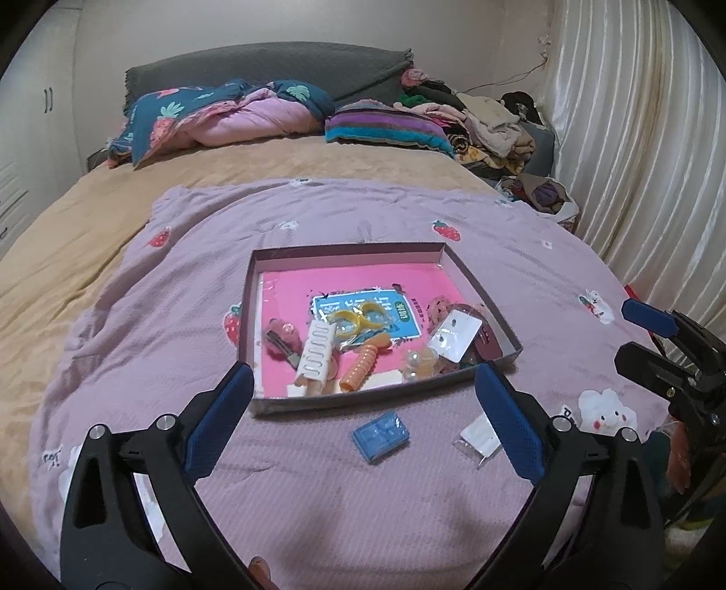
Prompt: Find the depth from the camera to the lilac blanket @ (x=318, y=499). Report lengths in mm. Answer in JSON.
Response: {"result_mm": 182}

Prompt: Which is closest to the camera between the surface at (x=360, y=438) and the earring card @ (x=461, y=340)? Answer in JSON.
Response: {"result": "surface at (x=360, y=438)"}

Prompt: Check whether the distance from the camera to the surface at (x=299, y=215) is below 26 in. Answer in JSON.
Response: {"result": true}

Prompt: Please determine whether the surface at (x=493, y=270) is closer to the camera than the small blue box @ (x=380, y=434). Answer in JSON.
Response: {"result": false}

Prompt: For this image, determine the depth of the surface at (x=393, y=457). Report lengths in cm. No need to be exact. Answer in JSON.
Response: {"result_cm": 22}

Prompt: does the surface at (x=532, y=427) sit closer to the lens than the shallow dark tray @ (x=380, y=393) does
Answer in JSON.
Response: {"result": true}

